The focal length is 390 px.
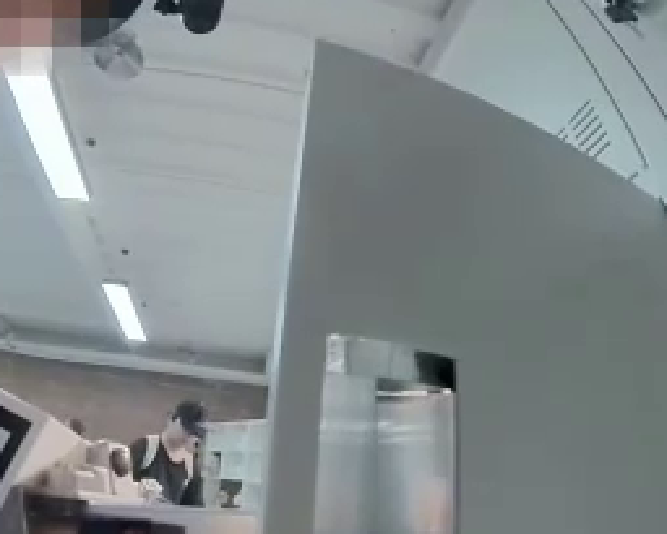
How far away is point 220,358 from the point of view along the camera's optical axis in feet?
14.45

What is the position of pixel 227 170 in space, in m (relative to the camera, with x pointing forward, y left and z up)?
(2.289, 0.604, 0.572)

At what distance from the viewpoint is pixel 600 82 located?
31.4cm

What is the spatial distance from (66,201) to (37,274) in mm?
1263

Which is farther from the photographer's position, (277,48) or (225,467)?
(225,467)

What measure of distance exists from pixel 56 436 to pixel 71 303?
436.3 centimetres

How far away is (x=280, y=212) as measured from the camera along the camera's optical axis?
2585 mm

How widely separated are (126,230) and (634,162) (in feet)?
9.93

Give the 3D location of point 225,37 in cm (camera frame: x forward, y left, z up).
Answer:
(162.7, 44.6, 100.3)

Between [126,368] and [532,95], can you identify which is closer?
[532,95]

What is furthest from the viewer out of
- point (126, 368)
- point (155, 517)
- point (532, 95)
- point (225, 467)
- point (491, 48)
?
point (126, 368)

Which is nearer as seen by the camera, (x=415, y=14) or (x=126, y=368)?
(x=415, y=14)

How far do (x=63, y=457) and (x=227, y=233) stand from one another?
2730mm

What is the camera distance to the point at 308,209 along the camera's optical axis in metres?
0.12

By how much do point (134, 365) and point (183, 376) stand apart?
23.36 inches

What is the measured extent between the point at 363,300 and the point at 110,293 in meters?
3.33

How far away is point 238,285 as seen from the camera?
334.0cm

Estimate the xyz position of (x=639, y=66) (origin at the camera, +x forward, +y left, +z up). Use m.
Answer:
(0.271, -0.241, 0.172)

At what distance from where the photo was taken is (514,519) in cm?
9.4

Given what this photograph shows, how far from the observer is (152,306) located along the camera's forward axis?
3.69 meters

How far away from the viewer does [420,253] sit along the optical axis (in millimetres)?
123

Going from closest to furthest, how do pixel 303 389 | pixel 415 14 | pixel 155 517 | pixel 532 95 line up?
pixel 303 389
pixel 155 517
pixel 532 95
pixel 415 14

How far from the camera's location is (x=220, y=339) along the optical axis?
4.31m
